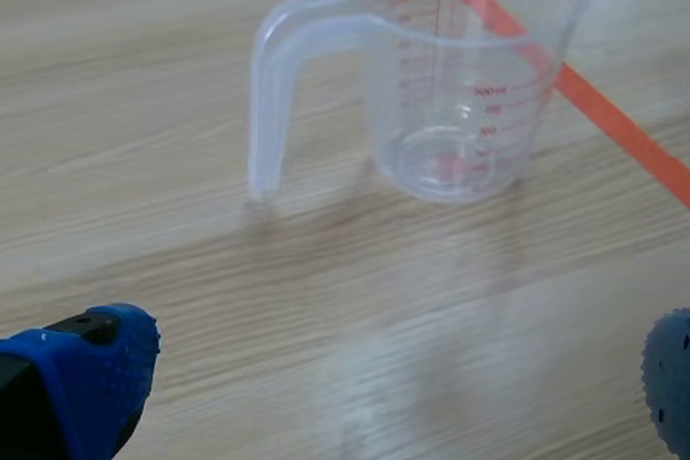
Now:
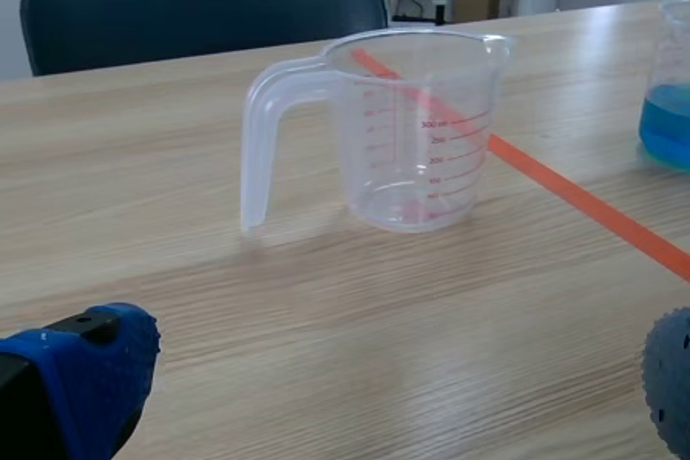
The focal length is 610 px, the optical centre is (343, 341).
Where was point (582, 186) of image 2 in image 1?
[649, 131]
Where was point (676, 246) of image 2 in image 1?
out of view
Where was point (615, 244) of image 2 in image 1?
[684, 222]
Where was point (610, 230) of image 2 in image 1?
[680, 201]
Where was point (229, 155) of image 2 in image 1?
[233, 74]
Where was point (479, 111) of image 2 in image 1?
[545, 69]
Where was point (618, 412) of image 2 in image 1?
out of view
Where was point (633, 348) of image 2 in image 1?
out of view
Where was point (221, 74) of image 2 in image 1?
out of view
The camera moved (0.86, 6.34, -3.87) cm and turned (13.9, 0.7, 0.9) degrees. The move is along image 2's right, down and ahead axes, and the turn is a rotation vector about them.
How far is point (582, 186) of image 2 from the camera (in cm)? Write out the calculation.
Match in image 1: (649, 131)
Lens distortion: small
Corrected for the turn = (649, 131) rotated by (-13.9, -0.7, -0.9) degrees = (622, 283)
Disparity in y = 283 - 186 = 97 px
Pixels from centre = 283 - 341 = -58 px
Depth = (focal length · move down - pixels from centre · move ahead) / disparity = (610 · 6.34 - (-58) · (-3.87)) / 97 = (3867.4 - 224.46) / 97 = 3642.94 / 97 = 37.6 cm
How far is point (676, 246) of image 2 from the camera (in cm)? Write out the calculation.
Match in image 1: out of view, so can't triangulate
Estimated depth ≈ 32.2 cm
